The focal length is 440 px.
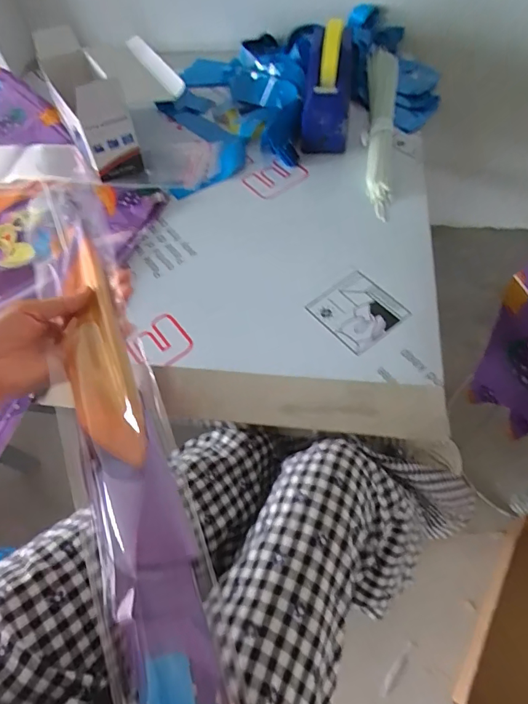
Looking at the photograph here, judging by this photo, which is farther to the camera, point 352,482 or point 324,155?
point 324,155

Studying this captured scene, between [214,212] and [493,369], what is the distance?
49.5cm

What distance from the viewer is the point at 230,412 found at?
48.3cm

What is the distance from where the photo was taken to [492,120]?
1.086 m

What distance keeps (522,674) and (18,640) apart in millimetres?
842

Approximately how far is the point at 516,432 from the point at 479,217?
748 mm

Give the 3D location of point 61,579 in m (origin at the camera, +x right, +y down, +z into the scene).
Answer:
(-0.163, 0.183, 0.352)

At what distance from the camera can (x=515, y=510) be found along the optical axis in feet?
2.751

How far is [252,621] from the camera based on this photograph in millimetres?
331

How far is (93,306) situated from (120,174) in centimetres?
41.3

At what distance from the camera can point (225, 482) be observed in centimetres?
46.1

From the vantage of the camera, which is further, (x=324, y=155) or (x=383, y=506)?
(x=324, y=155)

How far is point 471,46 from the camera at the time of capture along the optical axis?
99.2 cm

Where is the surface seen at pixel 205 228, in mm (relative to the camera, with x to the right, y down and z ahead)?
(-89, -187, 659)

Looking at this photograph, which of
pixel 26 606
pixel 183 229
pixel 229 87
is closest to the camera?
pixel 26 606

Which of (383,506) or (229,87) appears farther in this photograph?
(229,87)

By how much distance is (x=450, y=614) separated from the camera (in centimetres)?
77.5

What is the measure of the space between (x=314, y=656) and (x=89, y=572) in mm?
192

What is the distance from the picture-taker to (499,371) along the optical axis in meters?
0.669

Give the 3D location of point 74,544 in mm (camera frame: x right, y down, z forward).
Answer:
(-163, 166, 378)

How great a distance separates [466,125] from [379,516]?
1.003m

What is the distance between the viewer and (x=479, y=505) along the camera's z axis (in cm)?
86.6

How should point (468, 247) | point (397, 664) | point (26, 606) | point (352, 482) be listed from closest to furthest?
1. point (26, 606)
2. point (352, 482)
3. point (397, 664)
4. point (468, 247)
